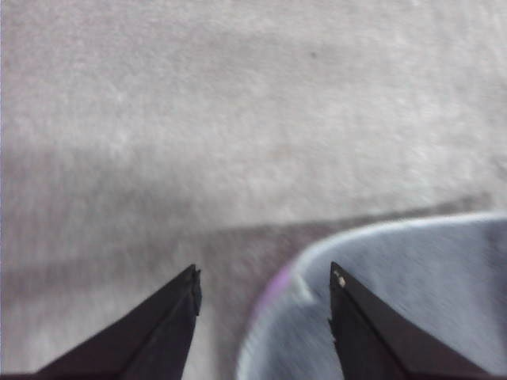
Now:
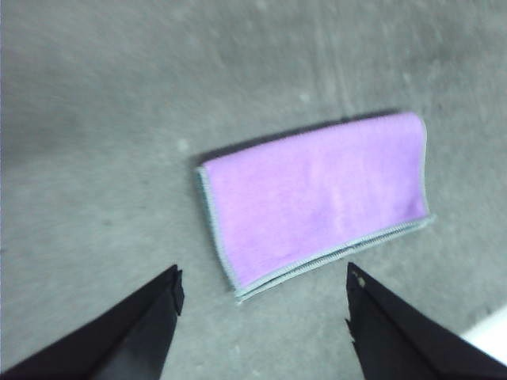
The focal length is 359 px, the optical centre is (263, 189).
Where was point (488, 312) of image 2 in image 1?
out of view
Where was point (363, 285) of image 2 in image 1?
on the gripper
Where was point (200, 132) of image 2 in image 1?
out of view
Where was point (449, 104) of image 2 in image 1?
out of view
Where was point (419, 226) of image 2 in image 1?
out of view
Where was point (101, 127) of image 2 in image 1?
out of view
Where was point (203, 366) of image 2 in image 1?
out of view
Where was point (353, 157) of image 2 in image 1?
out of view
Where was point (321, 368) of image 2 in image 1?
out of view
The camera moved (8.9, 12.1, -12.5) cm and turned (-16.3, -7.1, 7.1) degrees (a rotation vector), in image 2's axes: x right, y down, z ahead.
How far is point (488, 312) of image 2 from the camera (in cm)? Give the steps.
Same point in image 1: out of view, so can't triangulate
Depth ~ 44.7 cm
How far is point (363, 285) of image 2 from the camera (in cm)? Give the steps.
Same point in image 1: it moves with the camera, so can't triangulate
Depth ~ 10.9 cm
